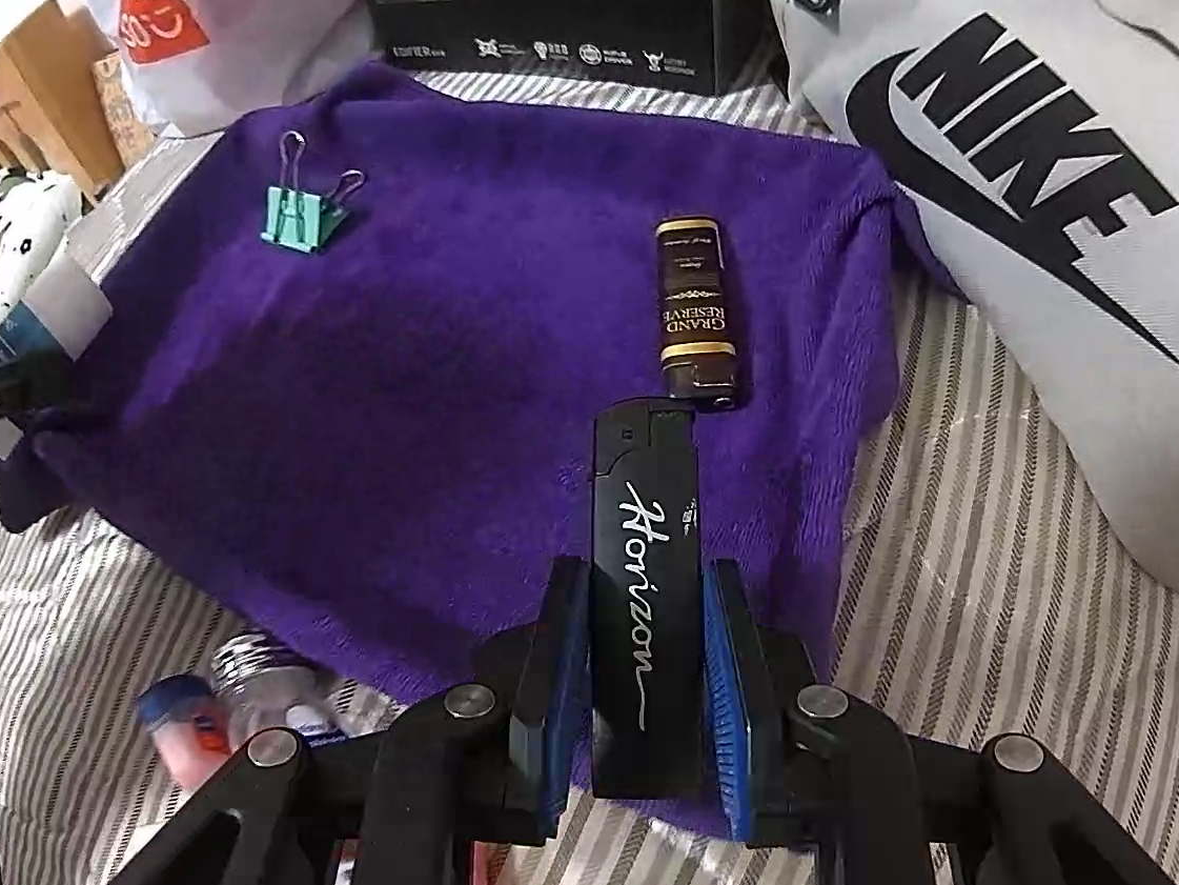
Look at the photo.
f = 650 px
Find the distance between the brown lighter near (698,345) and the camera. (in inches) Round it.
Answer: 8
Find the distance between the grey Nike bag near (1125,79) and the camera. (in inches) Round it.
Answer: 4
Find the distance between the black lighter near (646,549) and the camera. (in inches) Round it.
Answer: 5
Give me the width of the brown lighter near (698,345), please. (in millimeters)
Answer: 21
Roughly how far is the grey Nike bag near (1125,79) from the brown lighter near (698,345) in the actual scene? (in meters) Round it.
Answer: 0.15
